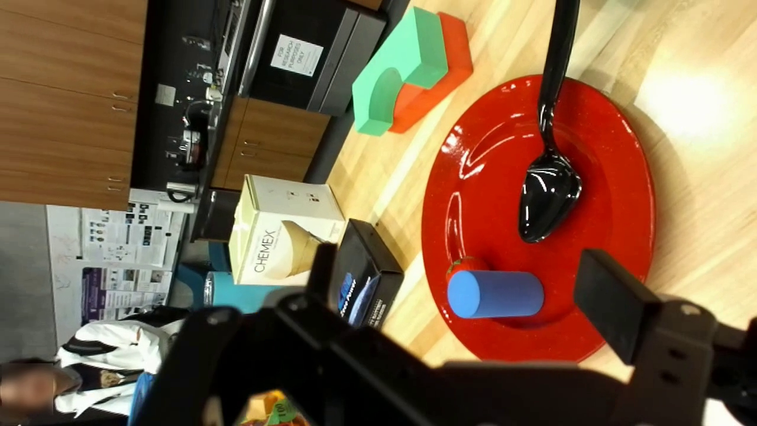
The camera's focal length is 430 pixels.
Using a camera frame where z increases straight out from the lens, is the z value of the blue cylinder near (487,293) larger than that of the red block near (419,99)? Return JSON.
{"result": "no"}
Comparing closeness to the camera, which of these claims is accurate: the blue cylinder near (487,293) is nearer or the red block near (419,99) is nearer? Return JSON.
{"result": "the blue cylinder is nearer"}
